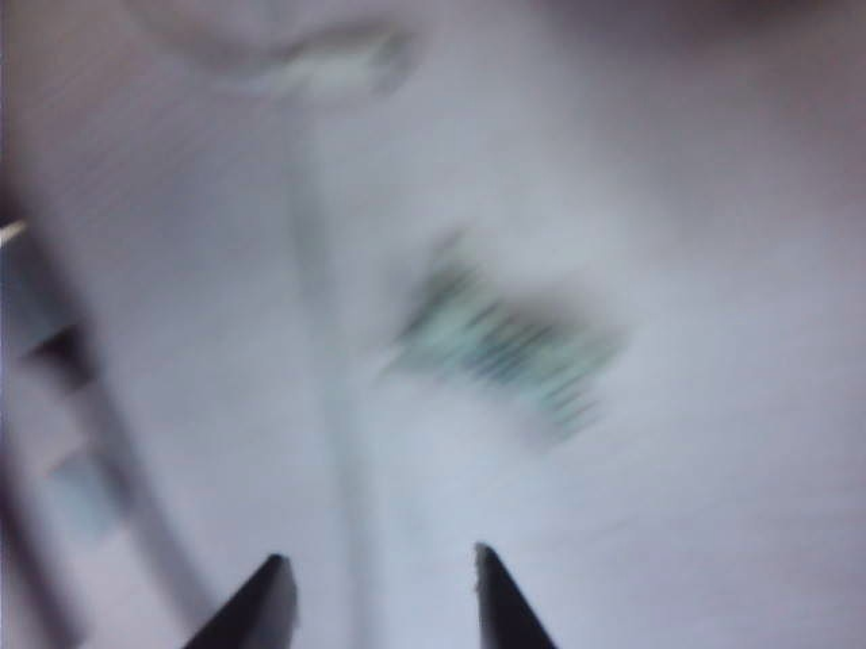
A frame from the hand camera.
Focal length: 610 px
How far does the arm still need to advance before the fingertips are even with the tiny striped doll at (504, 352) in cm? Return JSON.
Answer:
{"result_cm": 9}
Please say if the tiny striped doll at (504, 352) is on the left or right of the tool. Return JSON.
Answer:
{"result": "right"}
